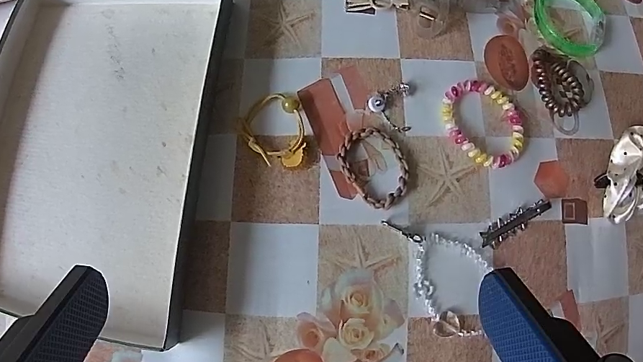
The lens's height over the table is 0.310 m.
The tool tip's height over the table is 0.176 m.
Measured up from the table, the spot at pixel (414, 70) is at 0.000 m.
